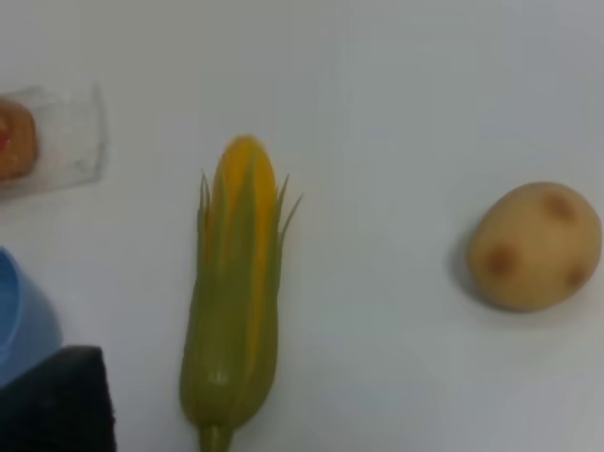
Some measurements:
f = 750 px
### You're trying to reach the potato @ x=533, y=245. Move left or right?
right

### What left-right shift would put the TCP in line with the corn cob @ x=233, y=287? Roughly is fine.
left 9 centimeters

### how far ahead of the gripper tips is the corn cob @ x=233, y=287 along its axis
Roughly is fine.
about 26 centimeters

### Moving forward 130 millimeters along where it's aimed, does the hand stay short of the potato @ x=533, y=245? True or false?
true

